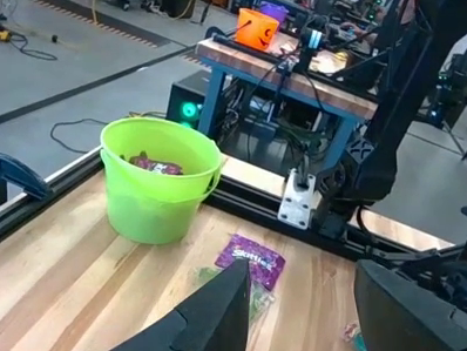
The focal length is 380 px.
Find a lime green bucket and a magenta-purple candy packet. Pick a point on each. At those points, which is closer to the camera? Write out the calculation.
Lime green bucket: at (154, 198), depth ≈ 42.6 cm
Magenta-purple candy packet: at (242, 249), depth ≈ 53.4 cm
Compare the depths: 42.6 < 53.4
Answer: lime green bucket
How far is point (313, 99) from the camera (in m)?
1.546
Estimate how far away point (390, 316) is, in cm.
8.2
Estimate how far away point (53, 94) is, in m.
2.684
